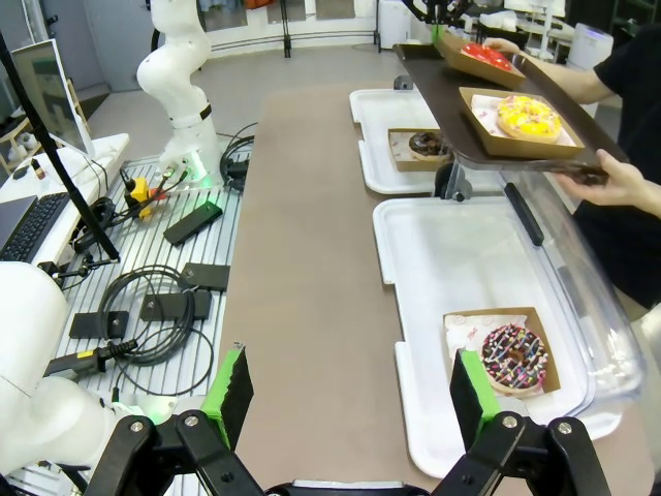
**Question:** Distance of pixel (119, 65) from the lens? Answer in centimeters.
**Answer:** 352.0 cm

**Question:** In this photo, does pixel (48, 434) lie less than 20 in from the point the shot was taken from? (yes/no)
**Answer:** yes

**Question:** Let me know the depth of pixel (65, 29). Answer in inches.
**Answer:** 123.8 in

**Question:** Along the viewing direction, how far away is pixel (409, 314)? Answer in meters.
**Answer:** 0.512 m

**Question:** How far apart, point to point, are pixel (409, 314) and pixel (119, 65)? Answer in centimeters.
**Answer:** 460.0 cm

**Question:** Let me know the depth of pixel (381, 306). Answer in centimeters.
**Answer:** 53.6 cm

